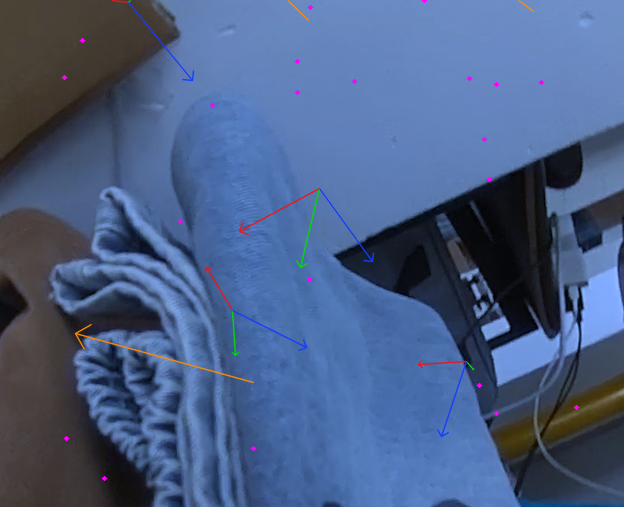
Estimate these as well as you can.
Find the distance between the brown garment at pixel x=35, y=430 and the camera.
0.142 m
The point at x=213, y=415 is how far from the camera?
0.127 m
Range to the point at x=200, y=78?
0.285 m
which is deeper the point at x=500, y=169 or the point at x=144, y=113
the point at x=500, y=169
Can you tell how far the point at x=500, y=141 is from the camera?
0.356 m
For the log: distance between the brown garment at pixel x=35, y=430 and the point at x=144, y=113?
0.192 m
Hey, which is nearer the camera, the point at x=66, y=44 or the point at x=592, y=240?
the point at x=66, y=44
